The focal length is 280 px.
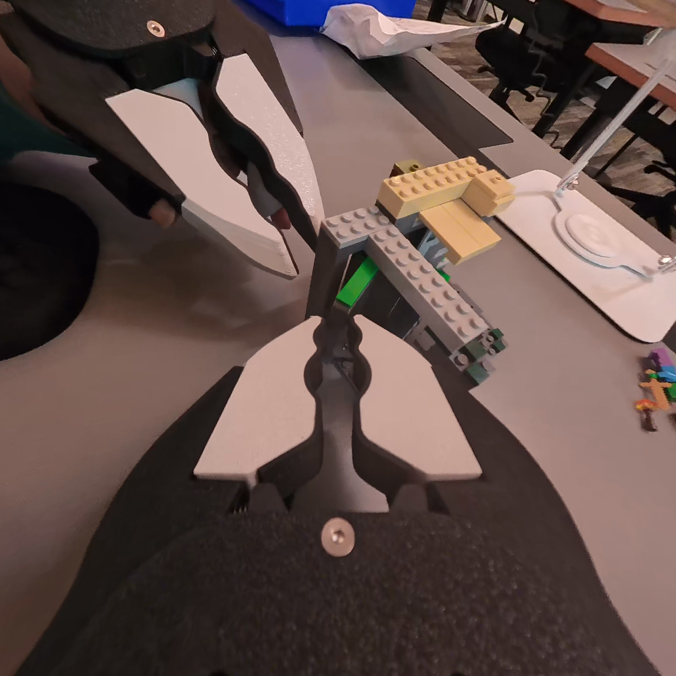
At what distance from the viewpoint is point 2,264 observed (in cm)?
15.5

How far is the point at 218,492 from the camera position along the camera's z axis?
60 mm

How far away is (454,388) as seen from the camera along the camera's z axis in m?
0.086

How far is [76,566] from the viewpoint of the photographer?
4.70 inches

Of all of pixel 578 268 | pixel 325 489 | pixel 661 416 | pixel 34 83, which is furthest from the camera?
pixel 578 268

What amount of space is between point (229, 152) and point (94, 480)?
17.6cm

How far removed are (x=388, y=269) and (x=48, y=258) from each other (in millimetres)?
194

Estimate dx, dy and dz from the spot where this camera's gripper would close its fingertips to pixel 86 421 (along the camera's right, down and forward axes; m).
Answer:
(-0.128, 0.051, 0.001)

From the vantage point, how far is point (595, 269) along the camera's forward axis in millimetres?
294

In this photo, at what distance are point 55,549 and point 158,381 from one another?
7.9 centimetres

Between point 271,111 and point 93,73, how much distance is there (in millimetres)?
66

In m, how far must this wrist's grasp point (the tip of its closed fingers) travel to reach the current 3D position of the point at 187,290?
0.116

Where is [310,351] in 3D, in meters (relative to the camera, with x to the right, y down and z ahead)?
(-0.010, 0.005, 0.102)

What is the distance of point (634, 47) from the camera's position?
3.920 ft

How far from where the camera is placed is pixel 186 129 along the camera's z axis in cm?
11.6

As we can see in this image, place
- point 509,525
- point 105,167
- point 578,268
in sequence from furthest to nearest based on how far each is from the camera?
point 578,268 > point 105,167 > point 509,525

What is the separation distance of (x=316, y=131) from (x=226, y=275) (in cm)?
22.9

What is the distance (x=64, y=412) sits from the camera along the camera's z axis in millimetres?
145

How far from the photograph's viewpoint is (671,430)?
0.219m

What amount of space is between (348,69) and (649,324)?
1.627 feet

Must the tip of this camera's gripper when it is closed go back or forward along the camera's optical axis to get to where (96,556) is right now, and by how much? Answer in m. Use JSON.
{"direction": "back", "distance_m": 0.094}

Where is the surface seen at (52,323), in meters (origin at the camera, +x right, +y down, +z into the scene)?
(-0.157, -0.008, 0.157)

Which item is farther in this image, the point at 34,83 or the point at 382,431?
the point at 34,83

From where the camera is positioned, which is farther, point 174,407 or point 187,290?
point 187,290

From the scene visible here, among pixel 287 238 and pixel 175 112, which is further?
pixel 287 238

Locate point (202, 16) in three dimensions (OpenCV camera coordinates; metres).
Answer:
(-0.056, -0.134, 0.118)

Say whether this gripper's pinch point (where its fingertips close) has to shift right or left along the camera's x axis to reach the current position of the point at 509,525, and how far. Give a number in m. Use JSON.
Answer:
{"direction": "right", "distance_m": 0.033}
